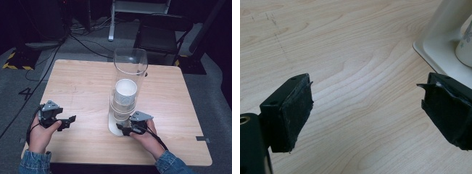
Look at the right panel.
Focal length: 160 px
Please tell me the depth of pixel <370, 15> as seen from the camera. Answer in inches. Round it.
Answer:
12 inches.
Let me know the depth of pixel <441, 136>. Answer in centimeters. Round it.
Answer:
I'd estimate 19 centimeters.
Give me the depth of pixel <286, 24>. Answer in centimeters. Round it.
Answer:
I'd say 25 centimeters.
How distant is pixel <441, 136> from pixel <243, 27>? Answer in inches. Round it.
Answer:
Close to 12 inches.
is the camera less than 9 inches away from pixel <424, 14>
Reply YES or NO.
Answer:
NO.
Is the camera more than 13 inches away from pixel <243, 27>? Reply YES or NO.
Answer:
NO.
